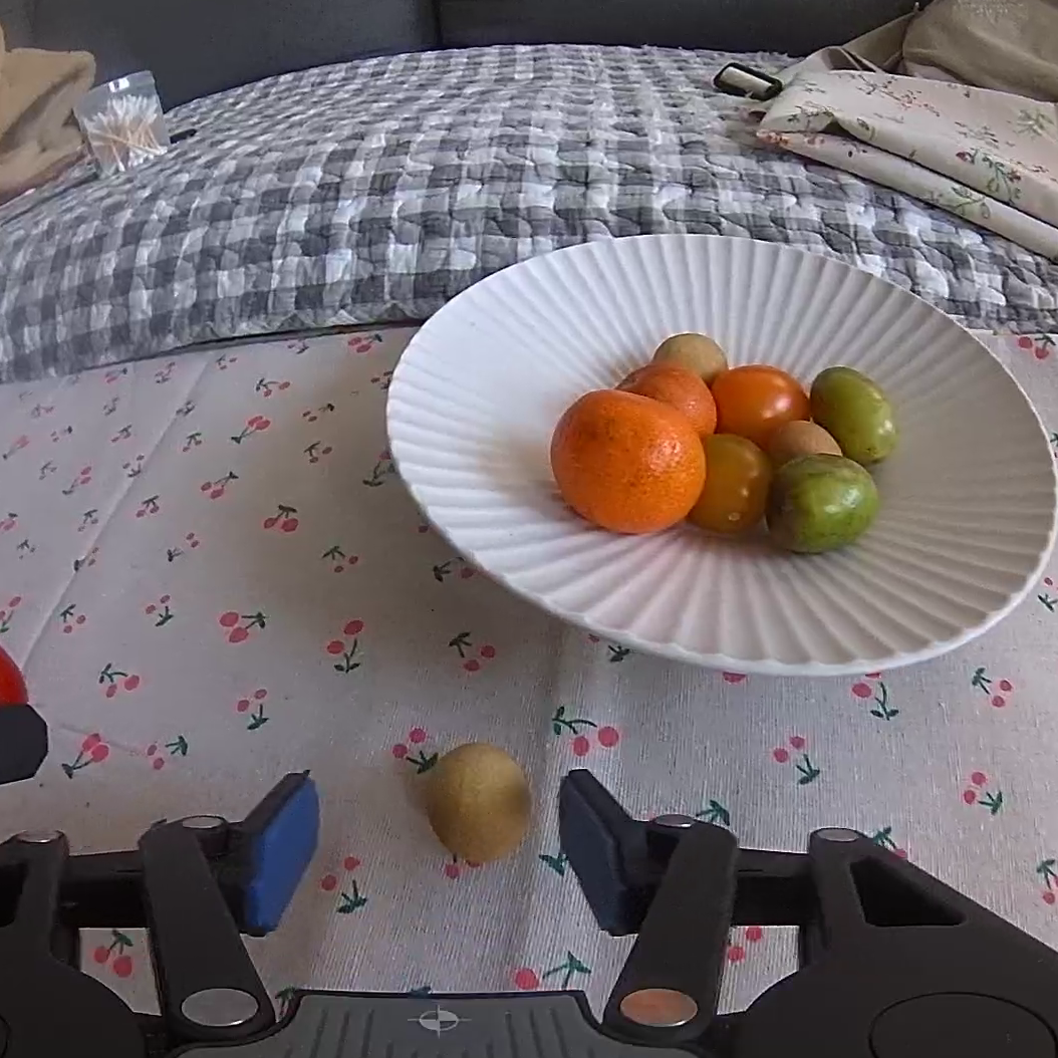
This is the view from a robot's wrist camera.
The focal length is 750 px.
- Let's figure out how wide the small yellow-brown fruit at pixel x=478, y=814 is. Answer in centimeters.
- Best guess: 2.5 cm.
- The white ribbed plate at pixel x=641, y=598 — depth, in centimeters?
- Maybe 17.7 cm.
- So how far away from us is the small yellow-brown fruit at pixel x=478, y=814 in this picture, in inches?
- It's 6.5 in away.
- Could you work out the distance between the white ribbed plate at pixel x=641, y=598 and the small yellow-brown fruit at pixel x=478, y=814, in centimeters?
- Estimated: 6.4 cm.
